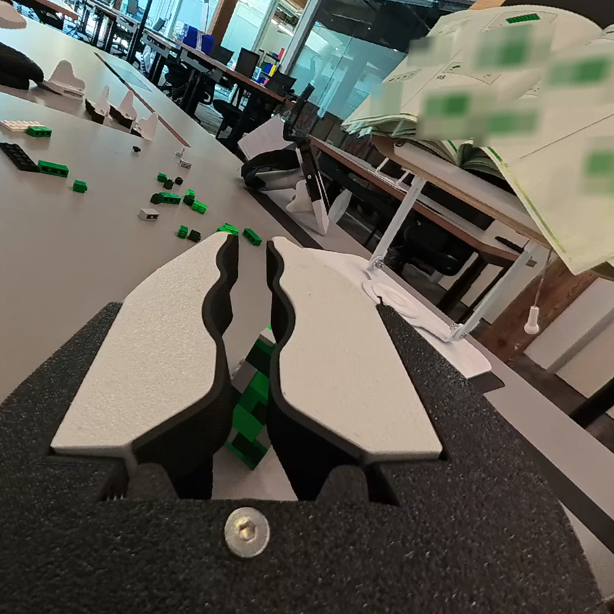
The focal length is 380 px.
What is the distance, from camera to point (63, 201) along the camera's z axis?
11.26 inches

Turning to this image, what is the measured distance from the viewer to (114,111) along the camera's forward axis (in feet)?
2.098

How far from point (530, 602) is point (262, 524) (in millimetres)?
32

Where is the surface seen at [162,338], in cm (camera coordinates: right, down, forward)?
(-3.2, 0.7, 8.1)

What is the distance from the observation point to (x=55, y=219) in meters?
0.261

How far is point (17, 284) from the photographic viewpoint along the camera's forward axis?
19.5 centimetres

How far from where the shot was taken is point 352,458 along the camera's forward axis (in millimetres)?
68

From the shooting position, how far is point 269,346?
17.0cm

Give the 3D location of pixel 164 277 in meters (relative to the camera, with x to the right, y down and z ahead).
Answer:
(-0.039, -0.008, 0.098)

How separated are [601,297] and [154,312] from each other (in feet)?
12.620

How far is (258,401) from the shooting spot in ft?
0.591

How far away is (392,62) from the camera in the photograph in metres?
4.452

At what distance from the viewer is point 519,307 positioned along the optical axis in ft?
7.701

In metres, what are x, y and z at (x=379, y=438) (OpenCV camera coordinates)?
(0.011, 0.022, 0.070)
